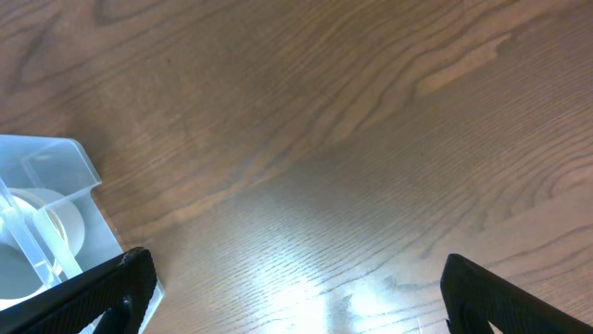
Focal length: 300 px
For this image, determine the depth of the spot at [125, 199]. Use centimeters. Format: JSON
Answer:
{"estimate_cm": 37.5}
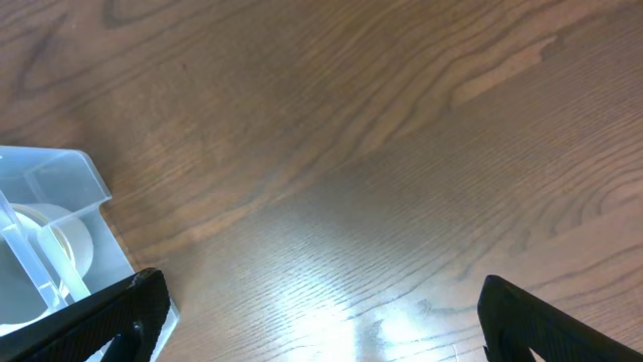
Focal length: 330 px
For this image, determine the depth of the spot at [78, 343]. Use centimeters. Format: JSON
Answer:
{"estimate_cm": 6.6}
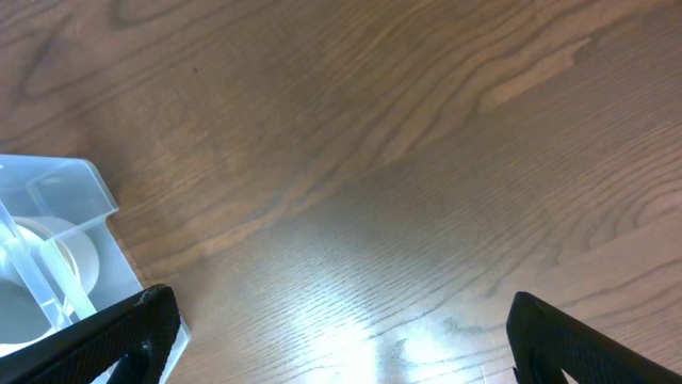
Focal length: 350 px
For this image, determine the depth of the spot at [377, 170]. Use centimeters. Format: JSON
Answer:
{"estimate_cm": 35.5}
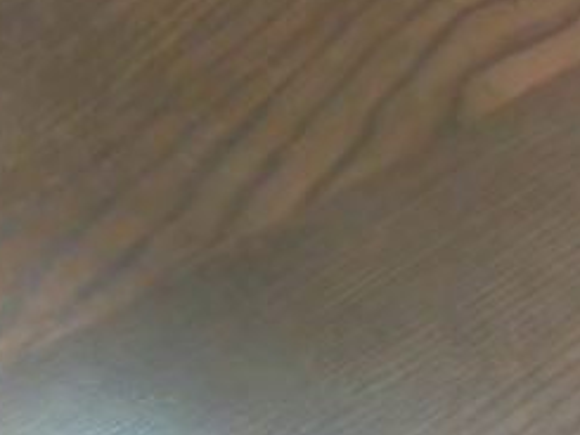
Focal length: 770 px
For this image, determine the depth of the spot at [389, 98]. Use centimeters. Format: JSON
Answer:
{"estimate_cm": 36.3}
